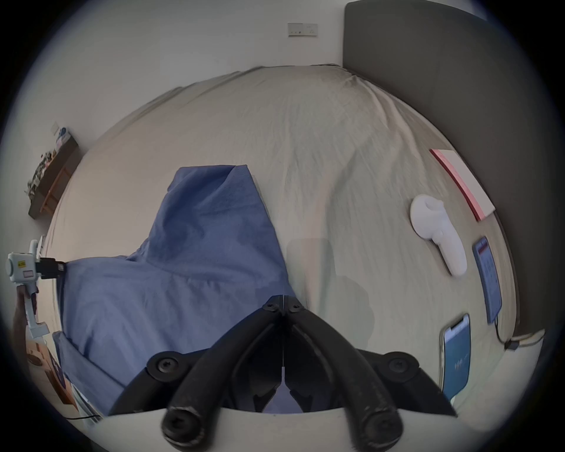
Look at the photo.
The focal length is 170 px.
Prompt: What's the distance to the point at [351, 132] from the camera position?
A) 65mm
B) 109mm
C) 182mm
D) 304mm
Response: D

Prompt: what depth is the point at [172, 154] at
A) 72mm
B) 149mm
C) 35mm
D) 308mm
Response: D

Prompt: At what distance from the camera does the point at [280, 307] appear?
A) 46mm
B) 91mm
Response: B

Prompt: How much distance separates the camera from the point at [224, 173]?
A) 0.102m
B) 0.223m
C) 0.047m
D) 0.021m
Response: B

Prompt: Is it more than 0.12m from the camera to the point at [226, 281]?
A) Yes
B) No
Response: A

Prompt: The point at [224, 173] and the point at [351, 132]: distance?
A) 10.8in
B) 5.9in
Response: A

